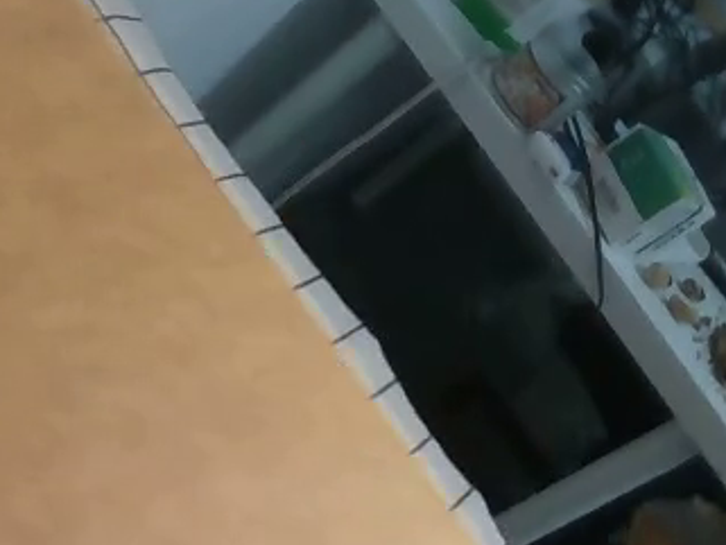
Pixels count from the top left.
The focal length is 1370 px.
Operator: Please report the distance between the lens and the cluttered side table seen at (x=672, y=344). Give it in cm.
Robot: 116 cm.
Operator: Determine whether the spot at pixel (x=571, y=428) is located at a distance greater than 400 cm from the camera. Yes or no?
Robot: No.
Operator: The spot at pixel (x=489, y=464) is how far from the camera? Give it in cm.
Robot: 176 cm.
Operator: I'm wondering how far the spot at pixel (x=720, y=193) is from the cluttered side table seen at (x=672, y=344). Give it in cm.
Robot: 36 cm.
